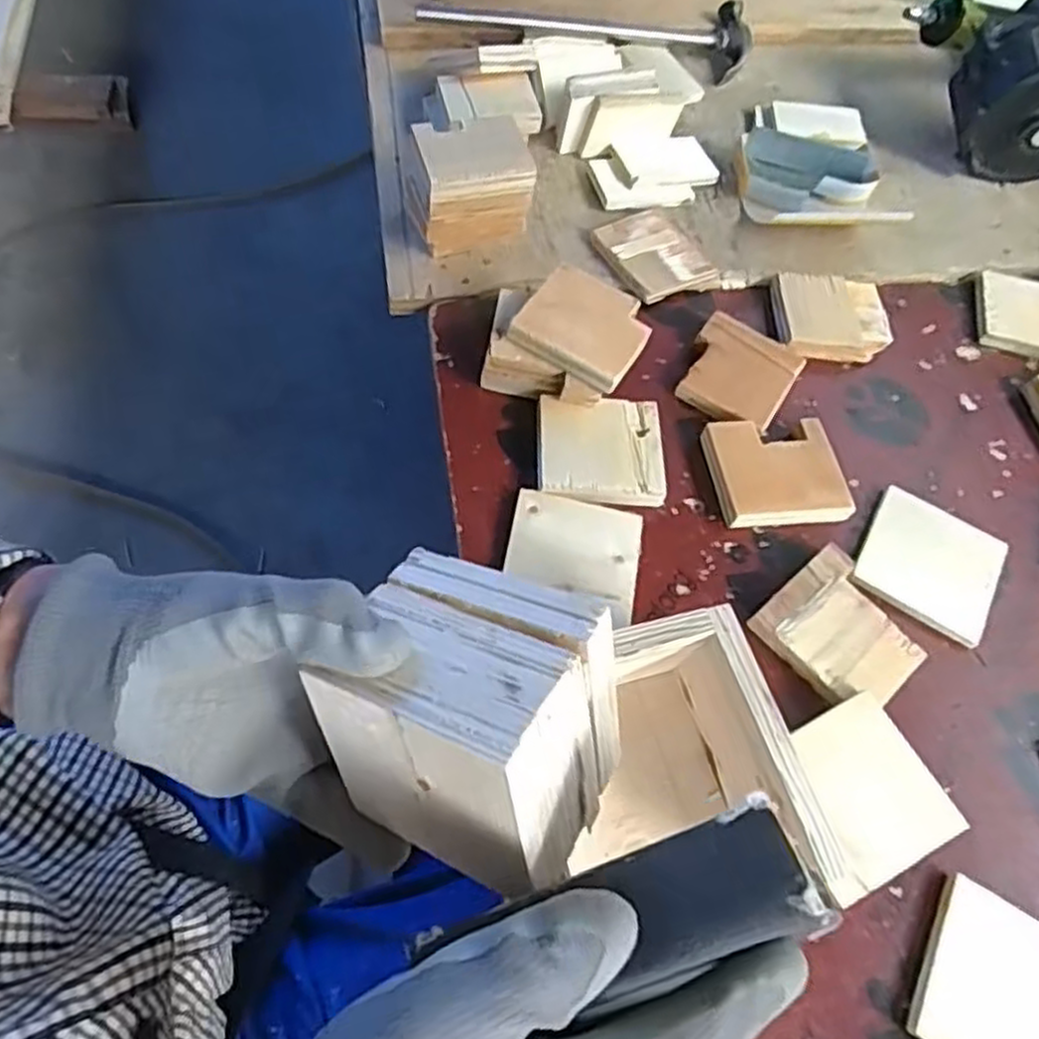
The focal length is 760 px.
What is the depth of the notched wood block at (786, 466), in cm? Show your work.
Edge pixels: (708, 473), (843, 473)
Physical size: about 10.3 cm
Size in pixels = 843 - 708 = 135 px
Depth = focal length * physical size / size in pixels = 760 * 10.3 / 135 = 58.0 cm
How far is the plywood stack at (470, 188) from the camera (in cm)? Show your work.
Edge pixels: (471, 122), (471, 252)
Physical size: about 11.7 cm
Size in pixels = 252 - 122 = 130 px
Depth = focal length * physical size / size in pixels = 760 * 11.7 / 130 = 68.4 cm
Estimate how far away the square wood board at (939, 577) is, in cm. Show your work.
Edge pixels: (865, 535), (994, 600)
Physical size: about 10.5 cm
Size in pixels = sqrt((994 - 865)^2 + (600 - 535)^2) = 144 px
Depth = focal length * physical size / size in pixels = 760 * 10.5 / 144 = 55.4 cm
